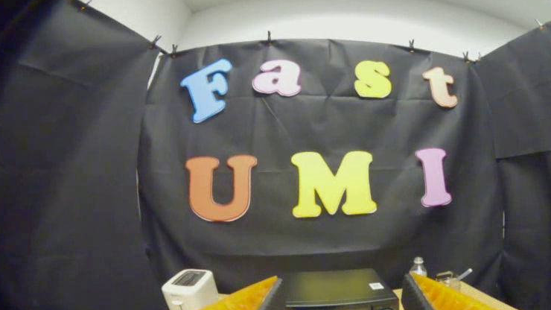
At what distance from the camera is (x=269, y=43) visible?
4.017 ft

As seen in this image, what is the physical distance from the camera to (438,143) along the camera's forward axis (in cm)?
94.8

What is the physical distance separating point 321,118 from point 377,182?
400mm

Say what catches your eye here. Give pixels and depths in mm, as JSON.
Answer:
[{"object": "white toaster", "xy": [189, 290], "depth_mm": 547}, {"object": "small bottle", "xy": [418, 266], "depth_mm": 564}]

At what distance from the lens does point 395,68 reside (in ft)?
3.698

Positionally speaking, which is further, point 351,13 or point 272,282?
point 351,13

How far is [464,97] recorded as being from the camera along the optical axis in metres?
1.014

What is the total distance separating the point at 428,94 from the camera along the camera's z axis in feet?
3.454

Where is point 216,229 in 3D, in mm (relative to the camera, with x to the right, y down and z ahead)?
(-250, 326, 917)

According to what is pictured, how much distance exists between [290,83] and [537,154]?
122.4 cm

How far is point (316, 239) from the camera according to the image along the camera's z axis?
86.8cm

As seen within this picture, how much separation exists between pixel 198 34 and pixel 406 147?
1.461m

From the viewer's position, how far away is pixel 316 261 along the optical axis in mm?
833

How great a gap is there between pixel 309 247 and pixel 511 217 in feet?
3.286

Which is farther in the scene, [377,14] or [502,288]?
[377,14]

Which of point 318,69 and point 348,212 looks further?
point 318,69

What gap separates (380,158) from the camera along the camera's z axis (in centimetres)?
97.4

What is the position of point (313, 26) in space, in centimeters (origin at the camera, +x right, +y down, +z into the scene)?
(15.7, -89.4, 127.3)
